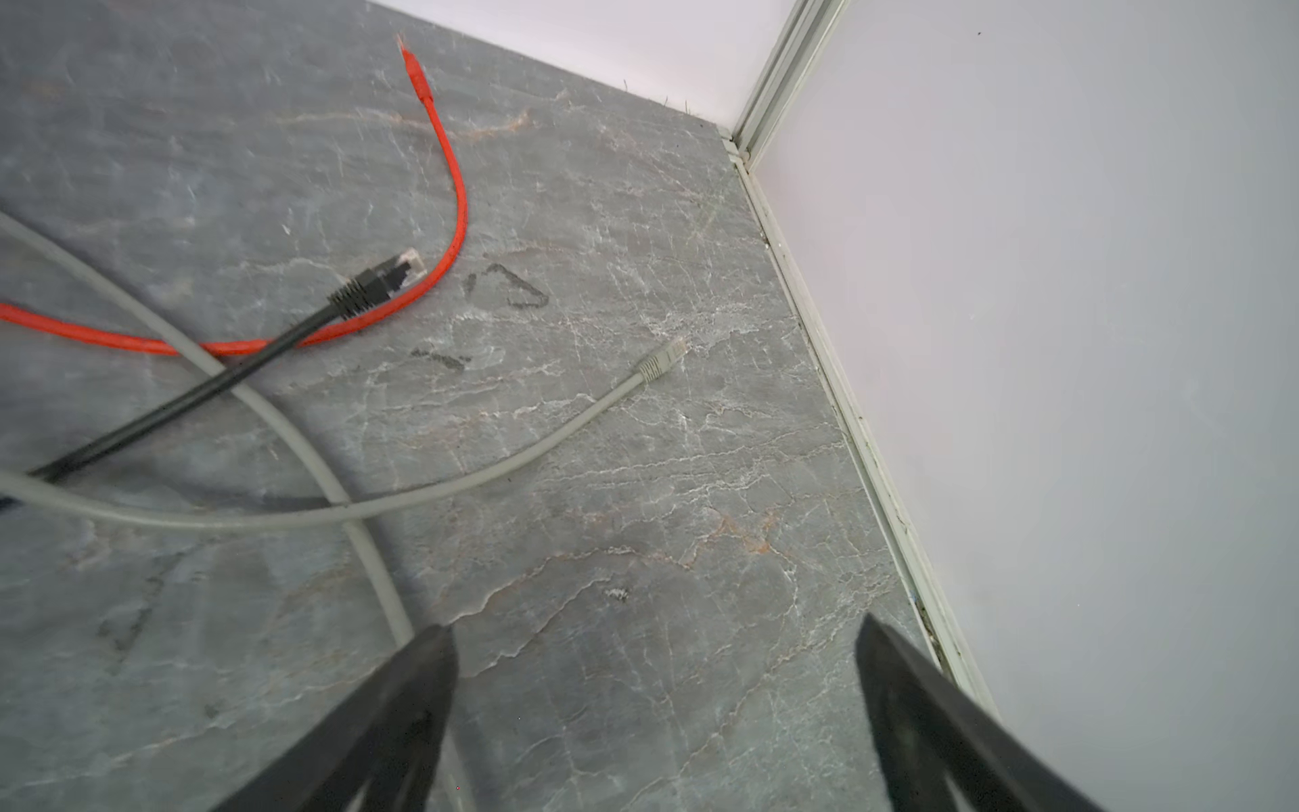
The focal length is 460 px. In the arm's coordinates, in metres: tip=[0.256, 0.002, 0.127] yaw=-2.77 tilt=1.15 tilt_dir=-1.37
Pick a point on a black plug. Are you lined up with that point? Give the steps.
Black plug: pixel (390, 273)
Where the gripper would land if it went straight down: (551, 705)
Error right in the image ≈ -0.102 m
Error up in the image ≈ 0.151 m
Image right, in the arm's axes = (cos(yaw), sin(yaw)) = (cos(-2.77), sin(-2.77)) = (-0.932, -0.363)
Image up, in the arm's axes = (-sin(yaw), cos(yaw)) = (0.363, -0.932)
Move = error right × image right + error up × image up = -0.102 × (-0.932, -0.363) + 0.151 × (0.363, -0.932) = (0.150, -0.104) m
Goal = tip + move = (0.256, 0.002) + (0.150, -0.104) = (0.406, -0.102) m
Length of the move = √(0.150² + (-0.104)²) = 0.183 m
Lined up (within 0.02 m)? 0.183 ≥ 0.02, so no
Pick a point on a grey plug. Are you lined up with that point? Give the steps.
Grey plug: pixel (660, 358)
Where the gripper would land if it went straight down: (551, 705)
Error right in the image ≈ 0.044 m
Error up in the image ≈ 0.171 m
Image right, in the arm's axes = (cos(yaw), sin(yaw)) = (cos(-2.77), sin(-2.77)) = (-0.932, -0.363)
Image up, in the arm's axes = (-sin(yaw), cos(yaw)) = (0.363, -0.932)
Move = error right × image right + error up × image up = 0.044 × (-0.932, -0.363) + 0.171 × (0.363, -0.932) = (0.021, -0.175) m
Goal = tip + move = (0.256, 0.002) + (0.021, -0.175) = (0.277, -0.173) m
Length of the move = √(0.021² + (-0.175)²) = 0.176 m
Lined up (within 0.02 m)? 0.176 ≥ 0.02, so no
